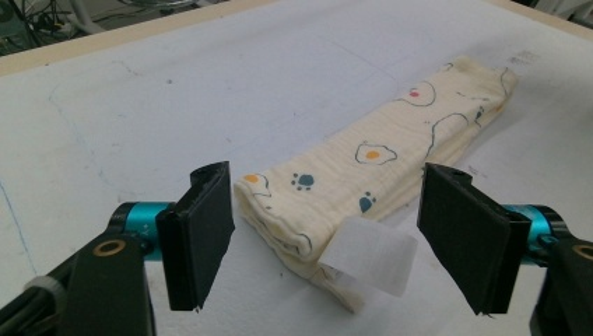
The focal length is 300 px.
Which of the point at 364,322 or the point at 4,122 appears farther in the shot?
the point at 4,122

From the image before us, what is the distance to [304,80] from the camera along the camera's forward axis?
313 mm

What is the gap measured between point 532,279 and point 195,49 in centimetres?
36.0

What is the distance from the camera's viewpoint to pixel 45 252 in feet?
0.582

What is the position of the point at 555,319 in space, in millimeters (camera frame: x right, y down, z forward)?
(55, 32, 64)

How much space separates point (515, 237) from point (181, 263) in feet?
0.254

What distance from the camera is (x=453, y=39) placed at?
1.332 feet

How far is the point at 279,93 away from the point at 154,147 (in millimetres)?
125

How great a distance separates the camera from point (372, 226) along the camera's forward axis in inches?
6.06

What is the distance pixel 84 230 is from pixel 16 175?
7.5 centimetres

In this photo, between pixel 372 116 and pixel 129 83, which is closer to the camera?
pixel 372 116

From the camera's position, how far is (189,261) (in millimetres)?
72

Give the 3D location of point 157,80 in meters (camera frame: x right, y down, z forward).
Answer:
(-0.135, -0.085, 0.293)

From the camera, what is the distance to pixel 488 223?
2.90 inches

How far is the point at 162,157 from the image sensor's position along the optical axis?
0.231 meters

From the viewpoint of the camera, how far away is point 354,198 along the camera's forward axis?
18.9cm

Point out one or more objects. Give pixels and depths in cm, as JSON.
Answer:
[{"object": "cloth", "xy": [378, 161], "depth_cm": 21.2}, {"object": "white tag", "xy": [368, 255], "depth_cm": 14.8}]

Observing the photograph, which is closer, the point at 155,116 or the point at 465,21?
the point at 155,116
